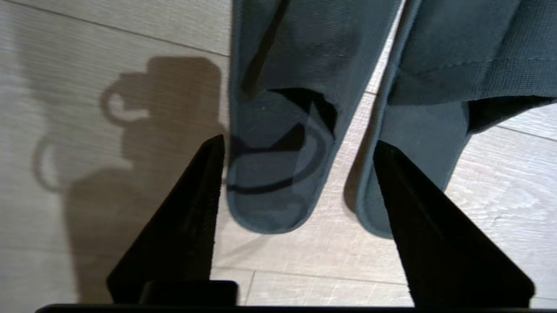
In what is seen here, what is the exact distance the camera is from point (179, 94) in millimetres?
196

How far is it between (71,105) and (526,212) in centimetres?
42.7

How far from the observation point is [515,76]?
16.1cm

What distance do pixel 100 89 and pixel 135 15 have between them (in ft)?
0.180

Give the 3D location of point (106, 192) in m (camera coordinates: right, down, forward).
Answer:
(-0.137, 0.029, 0.221)

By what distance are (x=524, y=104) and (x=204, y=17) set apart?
0.222m

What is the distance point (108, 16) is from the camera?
17.0 centimetres

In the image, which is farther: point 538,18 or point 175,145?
point 175,145

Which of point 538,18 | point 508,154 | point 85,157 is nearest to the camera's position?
point 538,18

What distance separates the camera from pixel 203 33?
182 millimetres

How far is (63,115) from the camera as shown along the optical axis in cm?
19.2

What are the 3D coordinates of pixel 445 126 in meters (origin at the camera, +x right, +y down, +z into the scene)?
(0.133, -0.024, 0.224)

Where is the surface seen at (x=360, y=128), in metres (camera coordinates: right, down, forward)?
(0.065, -0.022, 0.227)

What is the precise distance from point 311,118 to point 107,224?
0.190 metres

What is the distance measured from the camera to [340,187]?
248mm

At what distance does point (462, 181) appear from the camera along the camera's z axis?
0.263m

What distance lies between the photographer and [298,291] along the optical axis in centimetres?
29.9

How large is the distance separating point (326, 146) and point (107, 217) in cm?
18.8

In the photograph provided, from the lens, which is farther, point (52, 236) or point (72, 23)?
point (52, 236)

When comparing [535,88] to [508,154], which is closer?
[535,88]

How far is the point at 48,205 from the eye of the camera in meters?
0.219

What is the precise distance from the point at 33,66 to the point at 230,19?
129 mm

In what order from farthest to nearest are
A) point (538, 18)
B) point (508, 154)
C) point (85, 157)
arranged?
1. point (508, 154)
2. point (85, 157)
3. point (538, 18)
